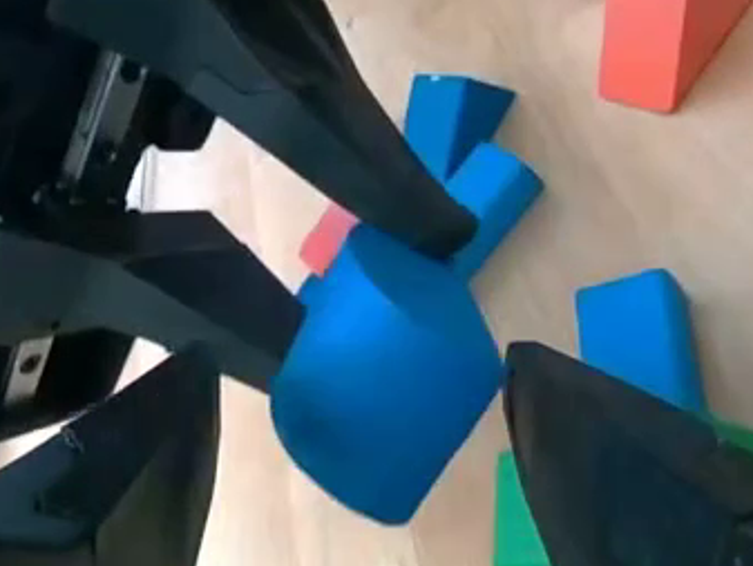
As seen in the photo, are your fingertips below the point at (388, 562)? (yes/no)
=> No
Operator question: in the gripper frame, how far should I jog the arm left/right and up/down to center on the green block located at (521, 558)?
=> Right: 1.6 in / down: 2.9 in
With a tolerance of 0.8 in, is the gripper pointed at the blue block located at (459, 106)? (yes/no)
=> No
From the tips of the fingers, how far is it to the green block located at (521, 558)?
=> About 3.6 in
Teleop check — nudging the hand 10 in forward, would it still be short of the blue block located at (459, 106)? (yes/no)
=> No
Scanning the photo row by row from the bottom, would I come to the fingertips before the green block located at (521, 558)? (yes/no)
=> No
